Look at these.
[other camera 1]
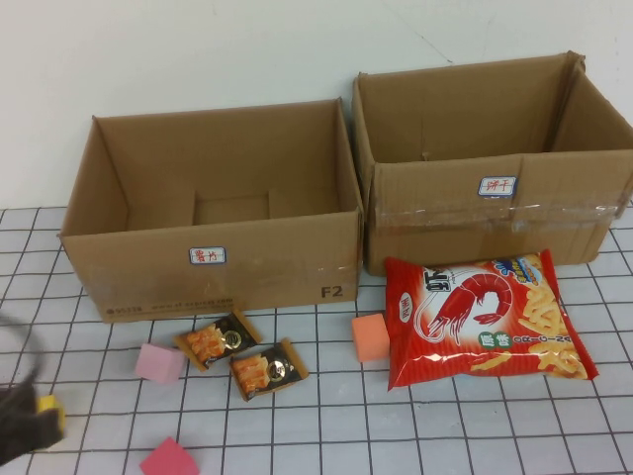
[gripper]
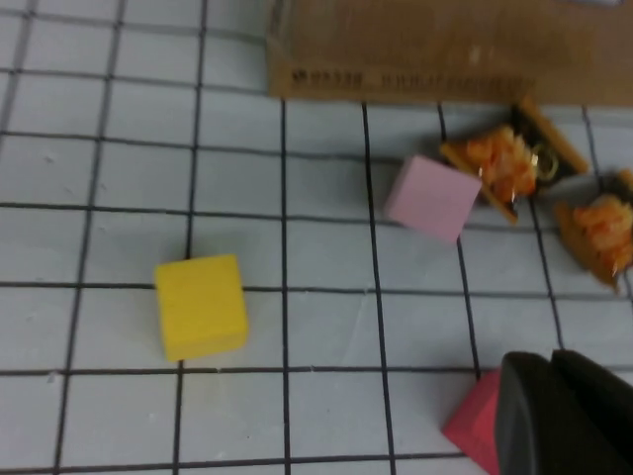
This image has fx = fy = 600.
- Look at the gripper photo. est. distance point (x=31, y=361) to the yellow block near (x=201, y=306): 8.3 centimetres.
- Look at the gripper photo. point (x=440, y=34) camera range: 30.5 centimetres.
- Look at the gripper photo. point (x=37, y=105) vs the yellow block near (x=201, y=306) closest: The yellow block near (x=201, y=306).
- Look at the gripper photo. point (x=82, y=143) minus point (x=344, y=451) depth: 4.7 centimetres.
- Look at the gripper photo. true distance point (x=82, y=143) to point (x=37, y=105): 3.5 centimetres.
